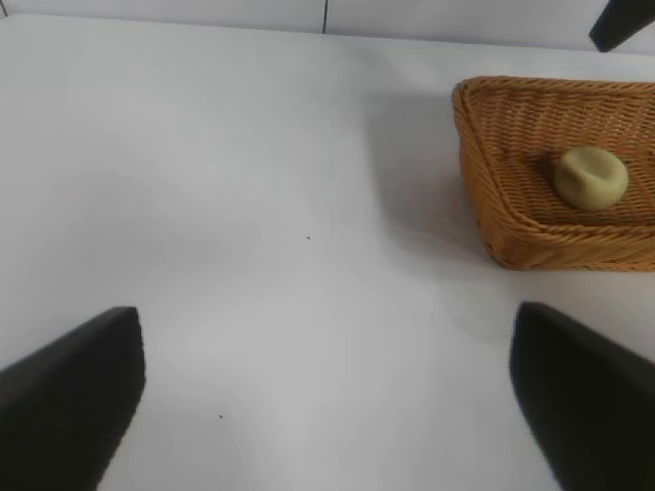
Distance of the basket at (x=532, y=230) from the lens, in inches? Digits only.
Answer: 14.5
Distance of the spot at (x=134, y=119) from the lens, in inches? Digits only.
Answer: 21.0
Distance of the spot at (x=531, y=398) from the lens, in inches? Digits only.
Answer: 4.5
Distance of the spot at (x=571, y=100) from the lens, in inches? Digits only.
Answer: 19.8
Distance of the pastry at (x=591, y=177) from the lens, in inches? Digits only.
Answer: 18.4
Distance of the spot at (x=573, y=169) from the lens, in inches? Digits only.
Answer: 18.9
